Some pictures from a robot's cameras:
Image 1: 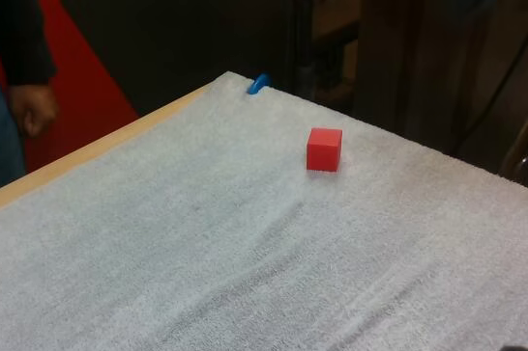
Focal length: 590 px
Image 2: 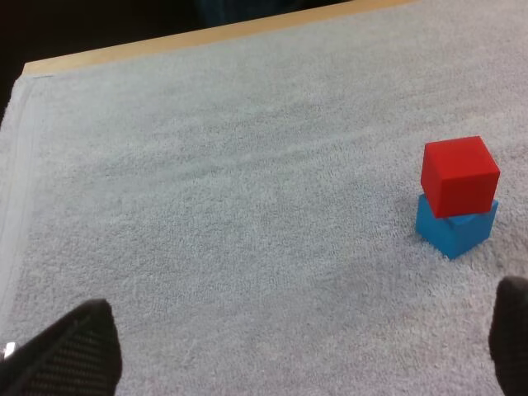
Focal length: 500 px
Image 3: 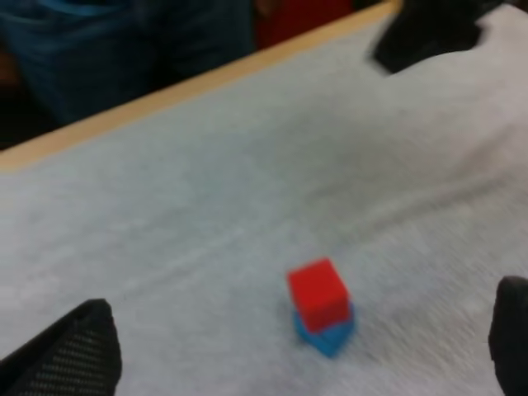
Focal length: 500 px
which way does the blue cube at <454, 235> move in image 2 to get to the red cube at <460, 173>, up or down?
Up
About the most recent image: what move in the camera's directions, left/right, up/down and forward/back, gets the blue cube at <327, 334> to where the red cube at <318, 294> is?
0.9 centimetres to the left; 3.5 centimetres up; 1.5 centimetres back
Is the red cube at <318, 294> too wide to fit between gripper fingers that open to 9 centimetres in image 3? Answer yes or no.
No
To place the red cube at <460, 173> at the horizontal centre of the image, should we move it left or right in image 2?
Left
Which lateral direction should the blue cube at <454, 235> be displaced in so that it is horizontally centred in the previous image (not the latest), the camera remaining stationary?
Left
